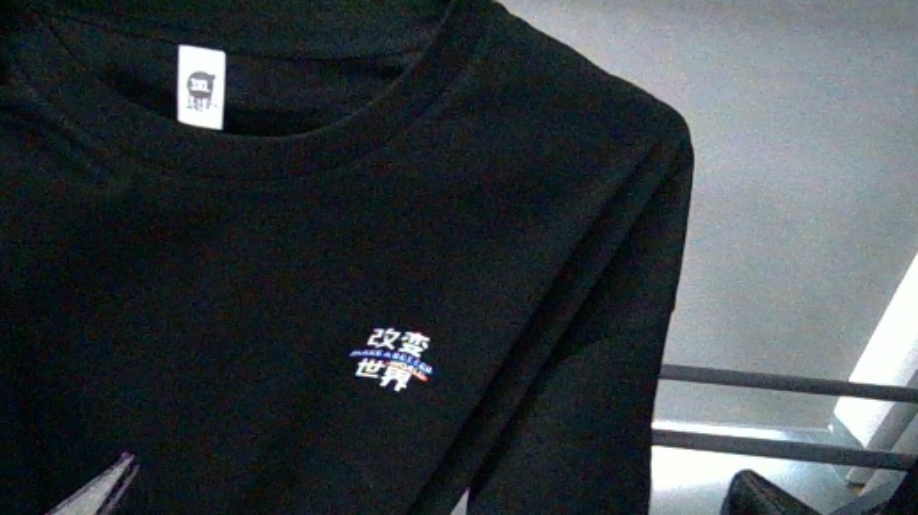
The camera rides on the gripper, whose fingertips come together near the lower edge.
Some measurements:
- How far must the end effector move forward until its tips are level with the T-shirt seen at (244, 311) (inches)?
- Approximately 7.9 inches.
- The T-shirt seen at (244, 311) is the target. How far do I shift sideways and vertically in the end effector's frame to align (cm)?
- It's 6.1 centimetres left and 6.9 centimetres down.
